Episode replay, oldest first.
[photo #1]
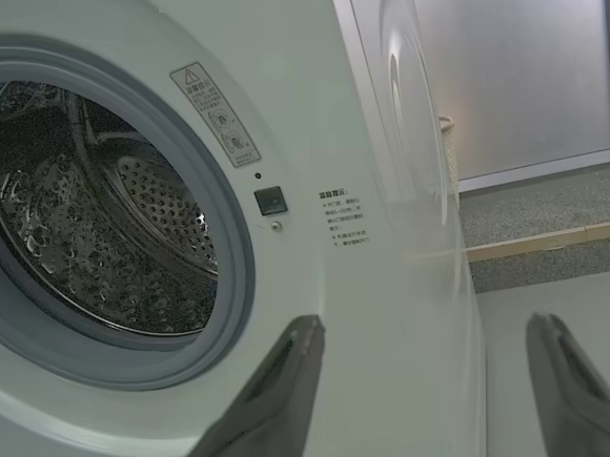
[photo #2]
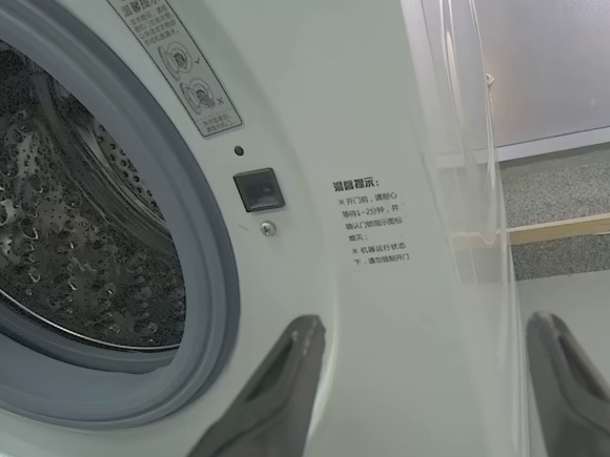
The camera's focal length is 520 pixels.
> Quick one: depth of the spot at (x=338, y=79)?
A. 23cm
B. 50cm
A
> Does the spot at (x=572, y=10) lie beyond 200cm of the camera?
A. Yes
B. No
B
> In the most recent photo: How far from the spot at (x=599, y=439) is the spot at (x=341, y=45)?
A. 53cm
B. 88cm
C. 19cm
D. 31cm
C
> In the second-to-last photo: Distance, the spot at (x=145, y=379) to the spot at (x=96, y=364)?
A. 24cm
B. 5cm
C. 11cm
B
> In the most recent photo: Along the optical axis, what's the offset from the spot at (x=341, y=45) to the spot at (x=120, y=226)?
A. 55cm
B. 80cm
A
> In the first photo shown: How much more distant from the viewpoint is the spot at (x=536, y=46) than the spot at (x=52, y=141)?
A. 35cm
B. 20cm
A
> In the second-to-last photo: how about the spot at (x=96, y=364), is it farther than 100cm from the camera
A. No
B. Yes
A
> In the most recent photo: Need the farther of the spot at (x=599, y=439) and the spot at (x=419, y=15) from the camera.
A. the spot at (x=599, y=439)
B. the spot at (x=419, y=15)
B
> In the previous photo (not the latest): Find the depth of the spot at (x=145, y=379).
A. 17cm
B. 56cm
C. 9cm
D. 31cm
B
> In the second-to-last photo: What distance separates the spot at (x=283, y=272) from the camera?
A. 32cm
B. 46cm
B
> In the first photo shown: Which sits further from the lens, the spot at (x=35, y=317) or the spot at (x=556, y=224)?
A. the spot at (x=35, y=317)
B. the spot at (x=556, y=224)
B
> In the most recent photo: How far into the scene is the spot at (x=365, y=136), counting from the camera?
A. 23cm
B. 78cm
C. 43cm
A
